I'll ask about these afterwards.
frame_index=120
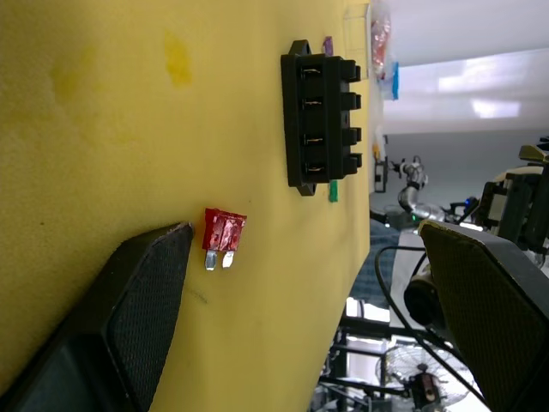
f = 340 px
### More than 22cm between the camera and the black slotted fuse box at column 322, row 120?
No.

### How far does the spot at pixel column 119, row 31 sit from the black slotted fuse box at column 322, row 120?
11.2cm

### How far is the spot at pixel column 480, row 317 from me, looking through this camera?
Roughly 7.0cm.

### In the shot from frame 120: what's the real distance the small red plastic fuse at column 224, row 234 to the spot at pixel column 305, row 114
It's about 8.8cm.

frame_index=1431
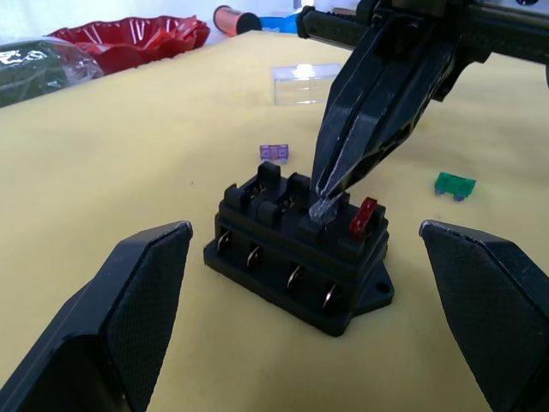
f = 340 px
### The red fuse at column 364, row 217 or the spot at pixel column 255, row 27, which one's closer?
The red fuse at column 364, row 217 is nearer the lens.

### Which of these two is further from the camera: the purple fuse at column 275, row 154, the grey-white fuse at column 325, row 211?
Probably the purple fuse.

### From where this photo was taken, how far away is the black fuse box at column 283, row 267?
About 13.1cm from the camera.

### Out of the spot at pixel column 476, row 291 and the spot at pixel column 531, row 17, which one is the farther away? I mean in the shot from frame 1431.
The spot at pixel column 531, row 17 is the more distant one.

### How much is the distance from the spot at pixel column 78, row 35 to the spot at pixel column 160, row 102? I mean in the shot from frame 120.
2.4cm or so.

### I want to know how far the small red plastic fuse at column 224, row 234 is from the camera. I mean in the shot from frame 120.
I'd estimate 10.5cm.

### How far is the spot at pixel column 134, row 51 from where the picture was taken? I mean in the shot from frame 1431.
It's about 43.1cm away.

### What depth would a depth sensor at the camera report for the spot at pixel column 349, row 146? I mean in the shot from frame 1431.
The camera is 11.5cm from the spot at pixel column 349, row 146.

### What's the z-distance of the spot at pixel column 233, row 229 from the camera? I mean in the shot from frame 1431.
Close to 13.6cm.

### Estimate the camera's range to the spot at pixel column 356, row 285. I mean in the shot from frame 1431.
Roughly 11.6cm.

